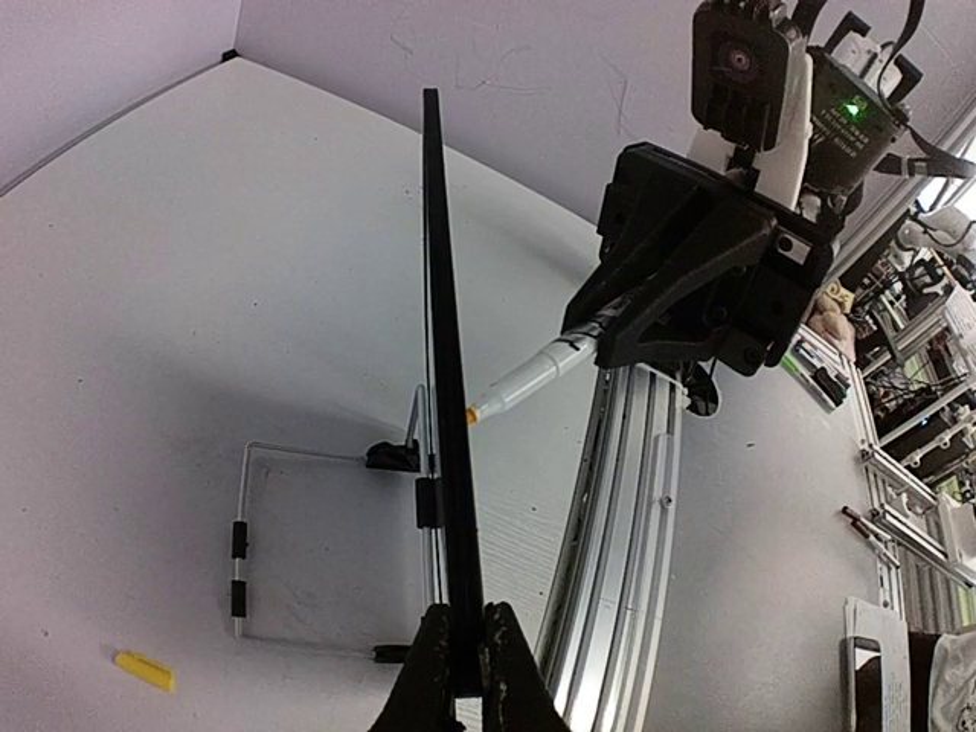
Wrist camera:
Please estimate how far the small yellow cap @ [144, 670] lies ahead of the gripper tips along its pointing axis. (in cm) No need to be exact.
About 8 centimetres along the axis.

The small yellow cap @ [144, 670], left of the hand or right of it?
Should be left.

